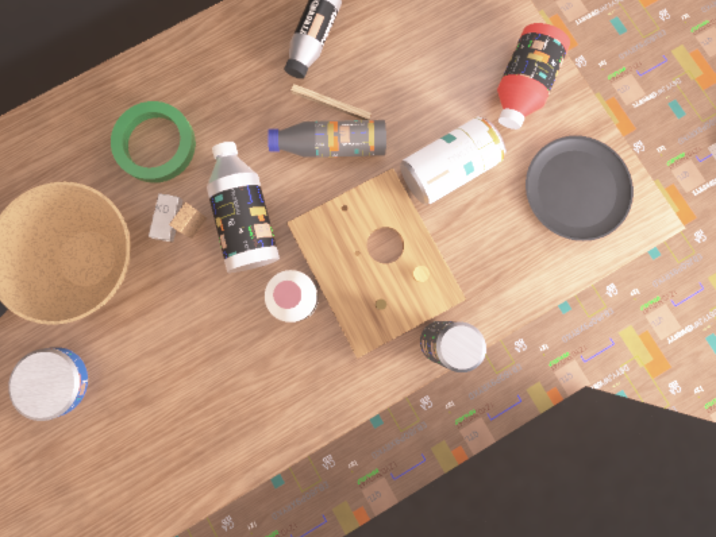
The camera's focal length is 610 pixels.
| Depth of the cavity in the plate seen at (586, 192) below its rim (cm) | 0.8 |
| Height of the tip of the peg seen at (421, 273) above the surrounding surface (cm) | 0.9 |
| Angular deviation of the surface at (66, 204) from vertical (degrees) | 28 |
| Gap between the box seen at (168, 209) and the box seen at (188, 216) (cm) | 0.7 |
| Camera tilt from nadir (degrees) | 5 |
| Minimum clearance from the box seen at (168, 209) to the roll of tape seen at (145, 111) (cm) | 2.0 |
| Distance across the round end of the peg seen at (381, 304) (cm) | 1.3 |
